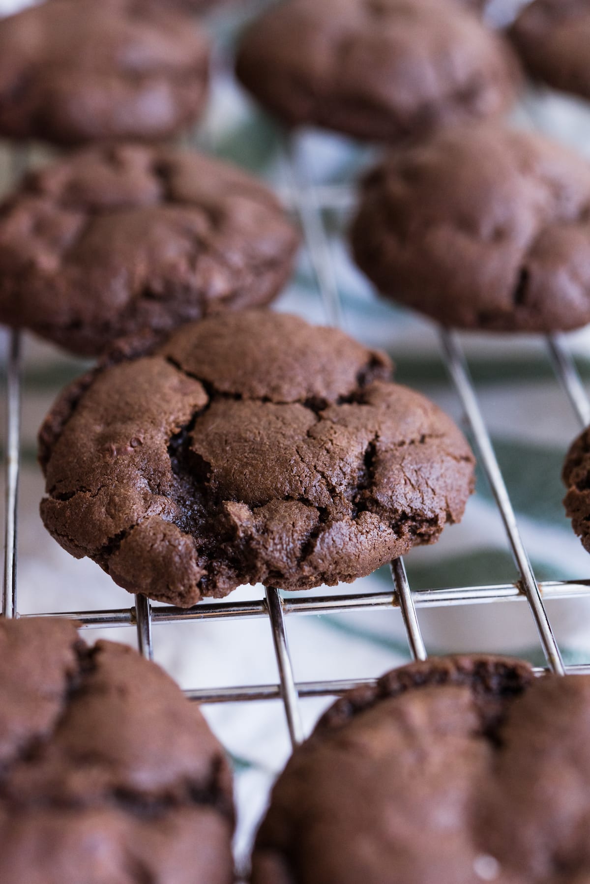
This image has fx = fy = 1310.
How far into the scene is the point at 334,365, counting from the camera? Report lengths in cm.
Approx. 21.4 centimeters.
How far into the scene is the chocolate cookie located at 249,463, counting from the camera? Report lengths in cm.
Approx. 19.7 centimeters.
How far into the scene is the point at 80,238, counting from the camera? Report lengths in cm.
Approx. 23.8 centimeters.
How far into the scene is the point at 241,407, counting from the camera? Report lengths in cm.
Approx. 20.6 centimeters.
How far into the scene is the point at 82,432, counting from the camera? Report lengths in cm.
Approx. 20.4 centimeters.
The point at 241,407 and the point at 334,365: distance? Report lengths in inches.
Approx. 0.7 inches.
